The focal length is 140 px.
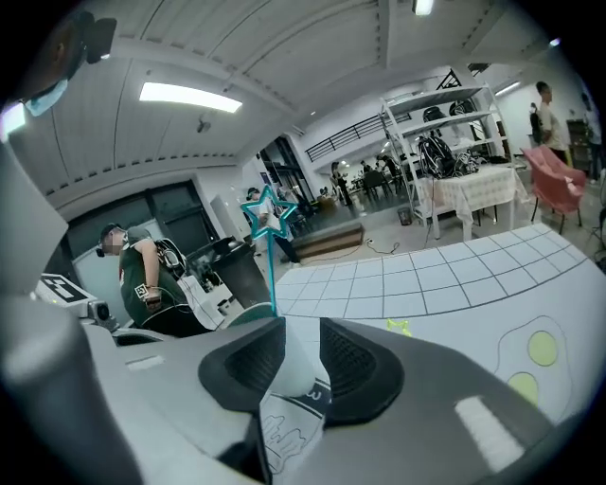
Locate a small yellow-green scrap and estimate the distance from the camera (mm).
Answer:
(398, 327), 170 mm

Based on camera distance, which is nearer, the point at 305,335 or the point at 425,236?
the point at 305,335

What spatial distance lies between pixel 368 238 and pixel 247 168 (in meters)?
3.371

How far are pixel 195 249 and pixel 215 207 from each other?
0.879 m

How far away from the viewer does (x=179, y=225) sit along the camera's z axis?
7.047 ft

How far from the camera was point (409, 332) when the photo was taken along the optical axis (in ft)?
0.503

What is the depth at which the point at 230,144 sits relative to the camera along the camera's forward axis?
243.5 cm

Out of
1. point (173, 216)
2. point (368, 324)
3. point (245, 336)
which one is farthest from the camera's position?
point (173, 216)

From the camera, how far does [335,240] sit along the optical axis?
2736 mm

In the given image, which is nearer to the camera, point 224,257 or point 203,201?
point 224,257

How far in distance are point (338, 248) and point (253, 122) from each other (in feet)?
9.428

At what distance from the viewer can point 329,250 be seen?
265.3cm

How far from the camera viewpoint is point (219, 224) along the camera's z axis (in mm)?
2549

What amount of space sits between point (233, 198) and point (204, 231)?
919 mm

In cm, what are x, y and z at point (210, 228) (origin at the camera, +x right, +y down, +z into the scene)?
(-186.9, -37.9, 261.5)

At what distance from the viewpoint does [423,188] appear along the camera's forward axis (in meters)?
1.262

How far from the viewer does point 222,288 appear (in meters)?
2.412

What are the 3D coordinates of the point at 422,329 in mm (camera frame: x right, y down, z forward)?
(163, 111, 145)
